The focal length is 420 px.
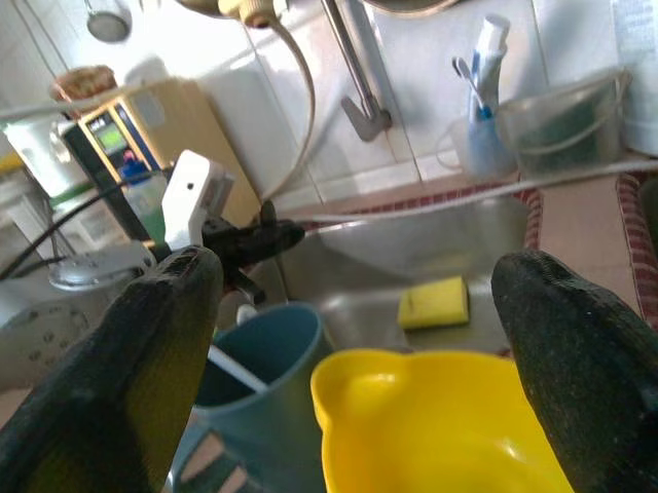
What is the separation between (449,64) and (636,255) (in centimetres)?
33.9

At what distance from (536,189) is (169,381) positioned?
48.0 centimetres

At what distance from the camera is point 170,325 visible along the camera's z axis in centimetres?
6.8

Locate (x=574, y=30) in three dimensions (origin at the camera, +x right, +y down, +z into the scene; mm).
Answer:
(276, -239, 461)

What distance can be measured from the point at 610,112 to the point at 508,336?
1.371 ft

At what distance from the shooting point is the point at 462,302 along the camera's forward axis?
559mm

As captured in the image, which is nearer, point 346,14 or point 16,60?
point 346,14

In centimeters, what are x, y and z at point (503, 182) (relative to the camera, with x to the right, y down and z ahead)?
(21.6, -7.5, 51.1)

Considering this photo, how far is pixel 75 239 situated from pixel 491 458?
2.897 ft

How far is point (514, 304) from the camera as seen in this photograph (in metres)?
0.089

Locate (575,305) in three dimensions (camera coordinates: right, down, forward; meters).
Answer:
(0.042, 0.011, 0.071)

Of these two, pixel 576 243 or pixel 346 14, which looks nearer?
pixel 576 243

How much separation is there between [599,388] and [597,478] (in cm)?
1.5

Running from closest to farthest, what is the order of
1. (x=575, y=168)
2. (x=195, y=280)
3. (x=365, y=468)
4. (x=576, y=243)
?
(x=195, y=280), (x=365, y=468), (x=576, y=243), (x=575, y=168)

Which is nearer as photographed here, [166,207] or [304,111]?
[166,207]

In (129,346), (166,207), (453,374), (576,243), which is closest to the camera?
(129,346)

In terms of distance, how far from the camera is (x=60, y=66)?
2.852 feet

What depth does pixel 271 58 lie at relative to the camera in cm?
64.7

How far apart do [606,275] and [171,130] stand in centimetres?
59.4

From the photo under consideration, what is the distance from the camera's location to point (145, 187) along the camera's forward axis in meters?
0.556

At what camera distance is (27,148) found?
78.3 cm

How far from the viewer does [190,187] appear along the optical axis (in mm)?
304

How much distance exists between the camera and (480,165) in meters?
0.523
